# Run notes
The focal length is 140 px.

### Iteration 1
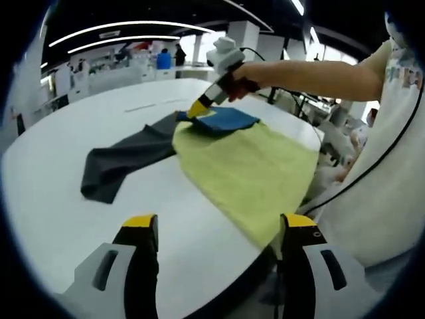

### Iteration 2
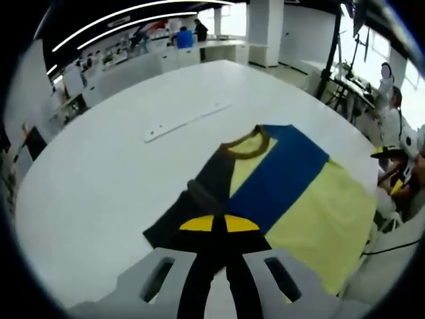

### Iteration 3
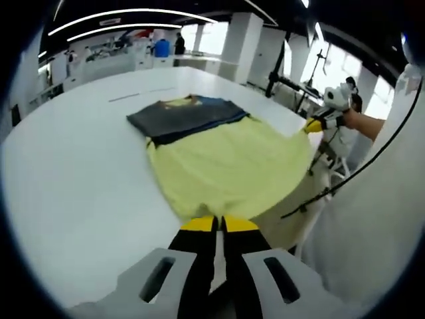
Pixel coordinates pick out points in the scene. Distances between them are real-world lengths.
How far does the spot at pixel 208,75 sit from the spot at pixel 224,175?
82.8 cm
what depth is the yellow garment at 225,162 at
25.7 cm
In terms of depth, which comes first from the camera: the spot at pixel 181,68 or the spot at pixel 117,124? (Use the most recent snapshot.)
The spot at pixel 117,124
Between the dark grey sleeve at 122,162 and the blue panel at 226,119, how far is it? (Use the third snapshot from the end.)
32.7 cm
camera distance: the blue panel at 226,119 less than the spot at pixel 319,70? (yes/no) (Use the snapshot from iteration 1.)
No
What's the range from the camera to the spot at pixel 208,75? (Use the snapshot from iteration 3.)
83.0 cm
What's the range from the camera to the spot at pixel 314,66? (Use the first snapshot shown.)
18.5 cm
